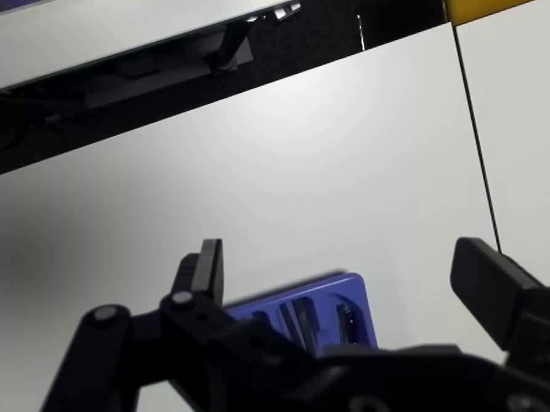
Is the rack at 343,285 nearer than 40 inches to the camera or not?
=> Yes.
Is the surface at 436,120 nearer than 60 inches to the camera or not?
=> Yes.
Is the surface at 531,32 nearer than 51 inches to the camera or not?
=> Yes.
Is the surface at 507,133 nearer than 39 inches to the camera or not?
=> Yes.
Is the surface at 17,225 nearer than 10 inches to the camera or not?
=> No.
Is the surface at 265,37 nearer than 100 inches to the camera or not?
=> Yes.
